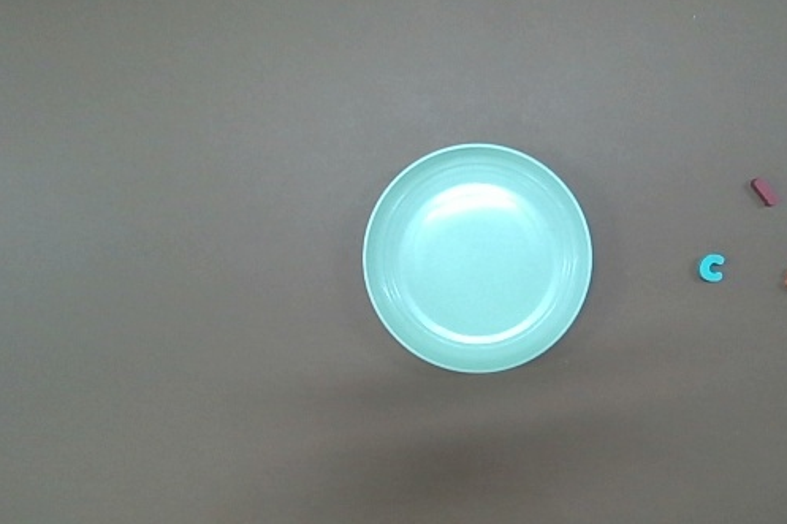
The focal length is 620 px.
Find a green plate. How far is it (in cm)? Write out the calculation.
Location: (477, 246)
Edges: (363, 258), (591, 258)
Apparent size = 591 - 363 = 228 px
Actual size: about 19.7 cm
Depth = focal length * actual size / apparent size = 620 * 19.7 / 228 = 53.6 cm
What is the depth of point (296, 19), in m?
0.52
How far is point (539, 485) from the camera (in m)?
0.59
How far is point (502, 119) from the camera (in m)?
0.54
